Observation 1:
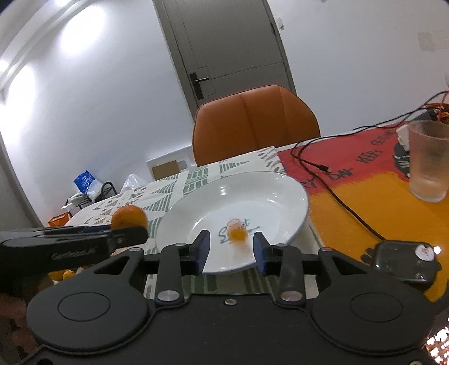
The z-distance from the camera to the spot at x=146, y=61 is one hundred forty-two centimetres.
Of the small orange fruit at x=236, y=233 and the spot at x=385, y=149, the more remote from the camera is the spot at x=385, y=149.
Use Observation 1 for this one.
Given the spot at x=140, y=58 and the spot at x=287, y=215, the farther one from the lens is the spot at x=140, y=58.
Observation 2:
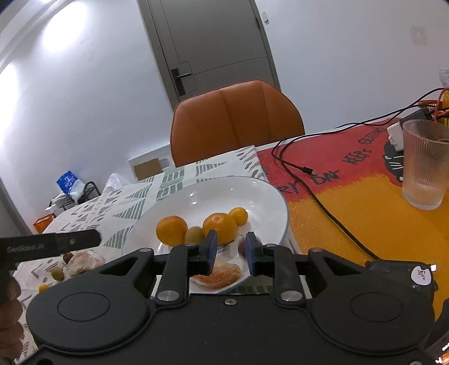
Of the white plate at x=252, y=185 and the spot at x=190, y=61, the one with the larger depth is the spot at x=190, y=61.
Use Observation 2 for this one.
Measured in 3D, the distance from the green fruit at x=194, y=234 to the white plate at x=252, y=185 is eleven centimetres.
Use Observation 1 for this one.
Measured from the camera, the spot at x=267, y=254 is ten centimetres away.
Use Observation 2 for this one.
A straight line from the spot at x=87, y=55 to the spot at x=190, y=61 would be ninety-four centimetres long.
